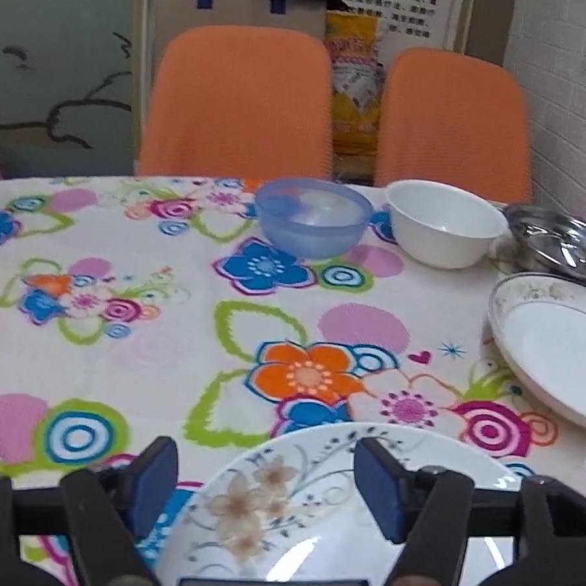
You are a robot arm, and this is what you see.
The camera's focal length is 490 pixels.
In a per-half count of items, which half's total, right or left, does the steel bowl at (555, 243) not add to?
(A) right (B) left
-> B
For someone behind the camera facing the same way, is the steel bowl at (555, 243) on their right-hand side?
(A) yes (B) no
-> A
